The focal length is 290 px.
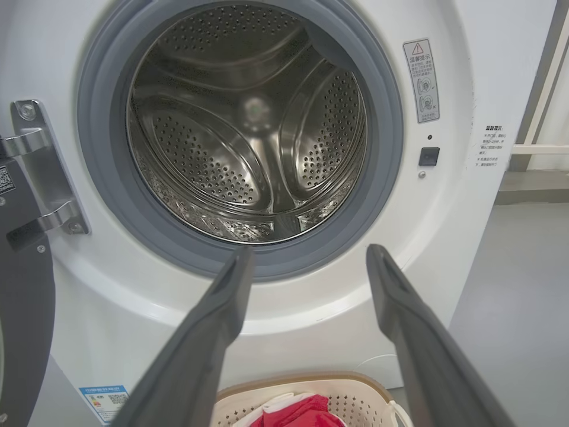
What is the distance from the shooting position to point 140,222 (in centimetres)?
34.9

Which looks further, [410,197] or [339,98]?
[339,98]

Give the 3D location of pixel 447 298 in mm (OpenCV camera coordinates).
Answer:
(254, 132, 415)

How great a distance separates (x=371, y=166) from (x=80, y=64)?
31.1 centimetres

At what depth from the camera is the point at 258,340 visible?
16.53 inches

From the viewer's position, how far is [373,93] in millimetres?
297

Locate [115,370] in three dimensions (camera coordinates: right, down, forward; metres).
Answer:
(-0.252, 0.236, 0.431)

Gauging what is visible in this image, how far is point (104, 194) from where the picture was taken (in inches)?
12.99

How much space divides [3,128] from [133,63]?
0.451ft

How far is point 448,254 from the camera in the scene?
0.38m

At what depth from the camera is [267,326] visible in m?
0.42

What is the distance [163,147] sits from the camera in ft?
2.29

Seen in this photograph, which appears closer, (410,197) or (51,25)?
(51,25)

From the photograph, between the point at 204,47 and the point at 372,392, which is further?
the point at 204,47

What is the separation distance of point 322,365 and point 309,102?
1.734 ft

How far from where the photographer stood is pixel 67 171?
1.041 feet

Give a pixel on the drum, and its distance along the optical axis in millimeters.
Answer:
[251,131], 676 millimeters

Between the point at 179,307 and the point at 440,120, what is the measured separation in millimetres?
410
